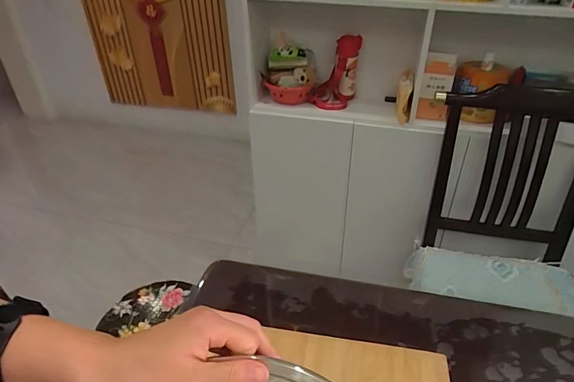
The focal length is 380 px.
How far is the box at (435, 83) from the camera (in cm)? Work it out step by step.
Edges: (443, 53), (431, 120)
Actual span ≈ 22.4 cm
Span in pixels = √((443 − 431)² + (120 − 53)²) = 68 px
Distance from the camera = focal length × actual span ÷ span in pixels = 380 × 22.4 ÷ 68 = 125.2 cm
